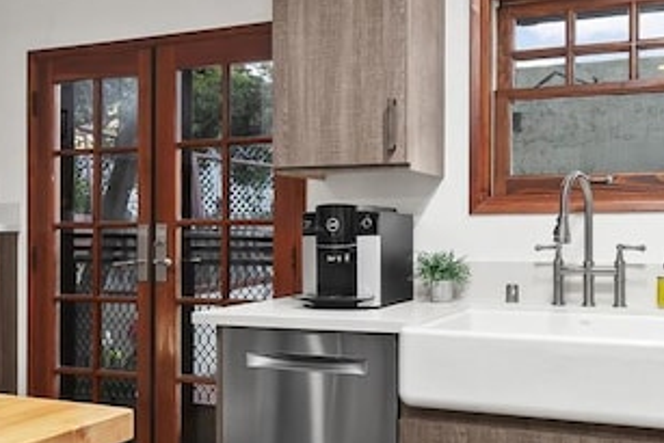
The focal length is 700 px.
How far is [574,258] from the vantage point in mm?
2342

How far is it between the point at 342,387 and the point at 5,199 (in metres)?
2.47

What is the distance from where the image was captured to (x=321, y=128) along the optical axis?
8.11ft

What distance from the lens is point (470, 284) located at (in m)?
2.50

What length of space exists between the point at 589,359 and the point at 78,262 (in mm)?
2698

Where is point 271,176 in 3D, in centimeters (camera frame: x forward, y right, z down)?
(308, -24, -19)

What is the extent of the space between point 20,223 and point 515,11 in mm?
2623

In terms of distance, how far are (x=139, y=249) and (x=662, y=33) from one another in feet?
7.92

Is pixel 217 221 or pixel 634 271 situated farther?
pixel 217 221

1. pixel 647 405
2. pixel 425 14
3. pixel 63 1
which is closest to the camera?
pixel 647 405

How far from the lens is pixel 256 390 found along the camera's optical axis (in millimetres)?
2174

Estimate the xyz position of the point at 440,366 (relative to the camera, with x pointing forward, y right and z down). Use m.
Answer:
(1.85, 0.29, 0.39)

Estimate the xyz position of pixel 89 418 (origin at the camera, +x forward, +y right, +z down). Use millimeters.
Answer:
(881, -278, 233)

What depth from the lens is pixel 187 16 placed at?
3272mm

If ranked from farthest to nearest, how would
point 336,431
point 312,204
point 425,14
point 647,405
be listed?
point 312,204 > point 425,14 > point 336,431 > point 647,405

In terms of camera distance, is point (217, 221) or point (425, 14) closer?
point (425, 14)

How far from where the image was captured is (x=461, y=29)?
2.56 m

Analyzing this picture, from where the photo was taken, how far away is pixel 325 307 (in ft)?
7.55

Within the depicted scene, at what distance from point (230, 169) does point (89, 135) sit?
0.83 metres

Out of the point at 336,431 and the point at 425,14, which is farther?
the point at 425,14

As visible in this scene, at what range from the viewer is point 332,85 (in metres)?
2.45

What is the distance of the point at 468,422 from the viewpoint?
6.08 ft

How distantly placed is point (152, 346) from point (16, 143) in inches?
50.2
